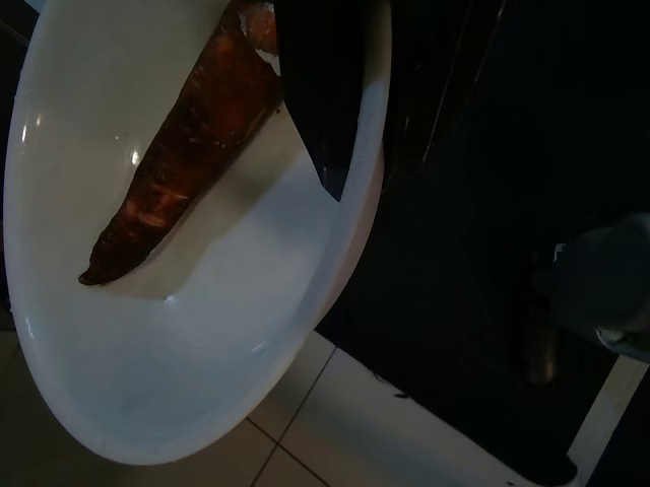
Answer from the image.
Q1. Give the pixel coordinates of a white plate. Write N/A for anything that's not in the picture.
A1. x=204, y=335

